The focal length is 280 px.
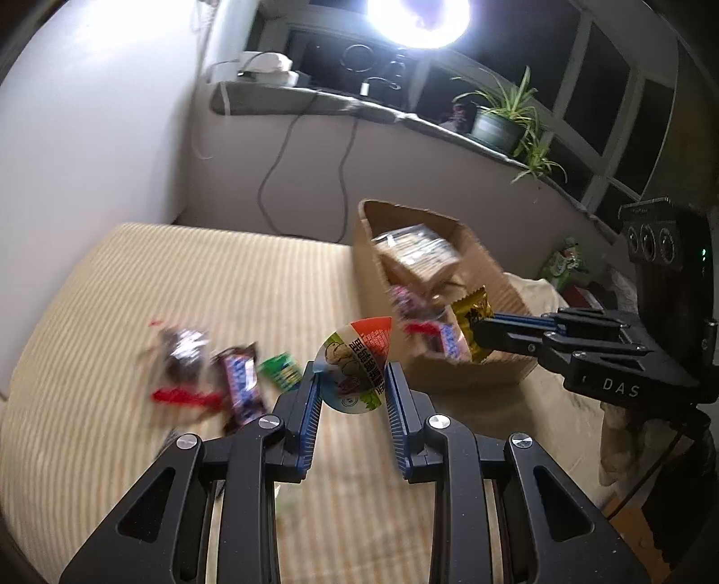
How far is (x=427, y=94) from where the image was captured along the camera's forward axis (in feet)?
3.376

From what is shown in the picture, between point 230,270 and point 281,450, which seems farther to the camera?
point 230,270

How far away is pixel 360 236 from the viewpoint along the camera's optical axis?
0.315 meters

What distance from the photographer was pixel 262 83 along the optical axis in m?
0.430

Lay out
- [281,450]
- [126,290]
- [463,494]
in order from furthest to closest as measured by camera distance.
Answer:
1. [126,290]
2. [281,450]
3. [463,494]

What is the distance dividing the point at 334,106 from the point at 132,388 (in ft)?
1.939

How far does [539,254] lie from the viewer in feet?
2.661

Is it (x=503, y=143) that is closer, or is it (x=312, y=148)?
(x=312, y=148)

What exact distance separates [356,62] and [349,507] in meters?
0.819

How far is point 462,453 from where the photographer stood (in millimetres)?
61

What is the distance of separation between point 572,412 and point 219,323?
0.411m

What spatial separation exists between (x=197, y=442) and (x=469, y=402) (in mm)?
234

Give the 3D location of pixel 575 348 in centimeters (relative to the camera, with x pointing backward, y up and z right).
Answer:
(-10.3, -2.5, 11.0)

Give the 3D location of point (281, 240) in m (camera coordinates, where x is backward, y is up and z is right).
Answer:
(-0.342, 0.075, -0.096)

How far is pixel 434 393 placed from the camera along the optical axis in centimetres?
22.7

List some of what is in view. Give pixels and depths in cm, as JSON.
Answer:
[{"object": "cone pack", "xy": [354, 364], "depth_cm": 10.6}, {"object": "striped cloth", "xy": [134, 279], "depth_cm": 22.3}]

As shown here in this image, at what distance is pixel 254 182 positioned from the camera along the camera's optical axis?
558 mm

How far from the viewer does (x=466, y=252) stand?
0.377 metres
